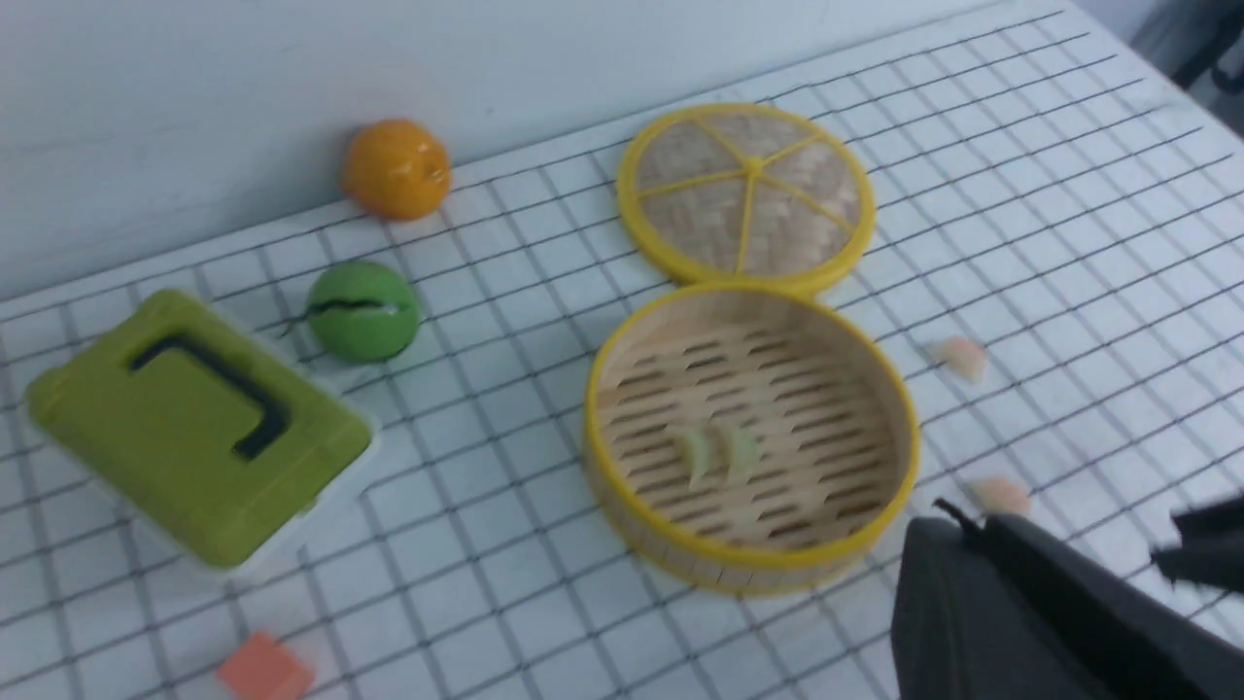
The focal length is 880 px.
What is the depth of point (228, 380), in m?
0.537
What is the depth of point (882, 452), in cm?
59.8
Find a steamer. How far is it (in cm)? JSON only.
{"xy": [744, 563], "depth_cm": 52.4}
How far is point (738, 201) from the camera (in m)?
0.736
